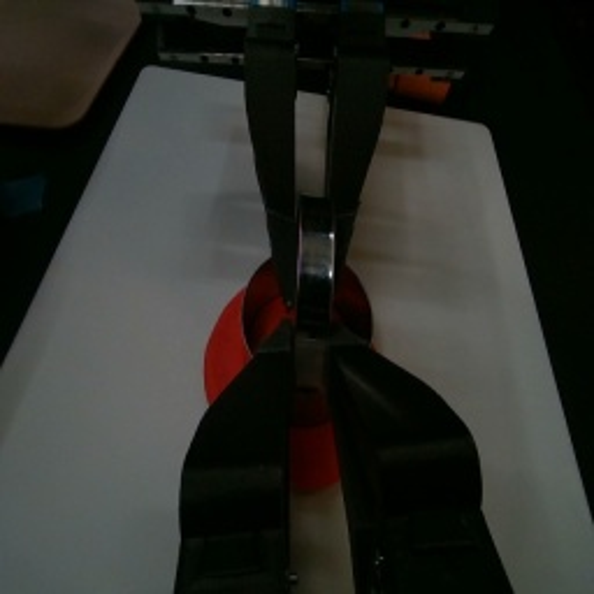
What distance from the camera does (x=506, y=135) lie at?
0.237 m

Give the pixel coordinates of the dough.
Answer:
[223, 358]

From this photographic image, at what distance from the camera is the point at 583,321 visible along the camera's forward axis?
18.7 cm

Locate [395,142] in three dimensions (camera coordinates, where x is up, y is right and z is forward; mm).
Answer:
(71, 60, 222)

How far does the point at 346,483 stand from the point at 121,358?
0.339 ft

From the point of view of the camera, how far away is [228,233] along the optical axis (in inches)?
7.24

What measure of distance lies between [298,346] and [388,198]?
11.9 cm

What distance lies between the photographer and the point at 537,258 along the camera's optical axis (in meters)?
0.199

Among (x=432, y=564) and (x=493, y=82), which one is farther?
(x=493, y=82)

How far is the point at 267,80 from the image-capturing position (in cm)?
13.6

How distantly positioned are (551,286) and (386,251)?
0.298 feet

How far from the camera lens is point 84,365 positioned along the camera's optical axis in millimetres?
152

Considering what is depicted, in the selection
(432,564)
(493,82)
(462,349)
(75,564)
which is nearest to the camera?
(432,564)

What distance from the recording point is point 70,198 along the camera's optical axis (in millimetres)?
183

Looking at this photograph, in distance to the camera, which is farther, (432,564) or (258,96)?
(258,96)

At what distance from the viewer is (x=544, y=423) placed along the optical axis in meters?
0.161

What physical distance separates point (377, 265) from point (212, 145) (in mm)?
105

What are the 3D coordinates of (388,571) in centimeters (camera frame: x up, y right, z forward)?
(-4.0, 1.8, 7.1)
